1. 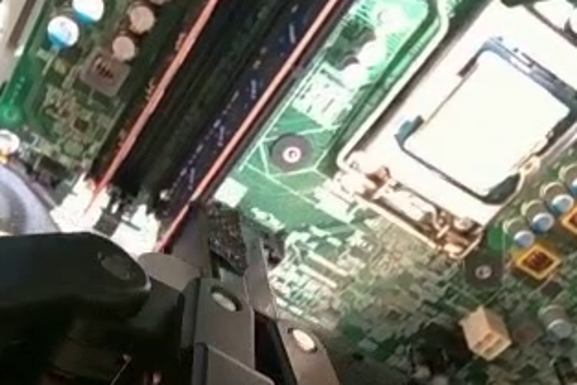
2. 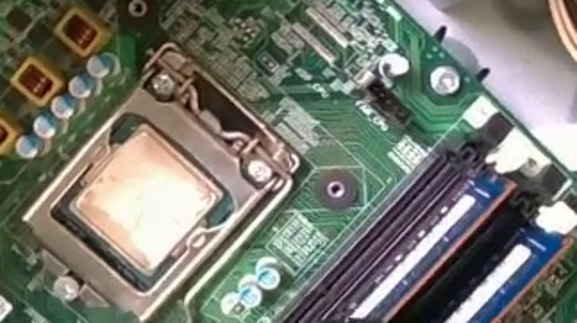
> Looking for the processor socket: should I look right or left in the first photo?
Right.
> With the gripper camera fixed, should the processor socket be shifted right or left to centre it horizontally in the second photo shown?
Right.
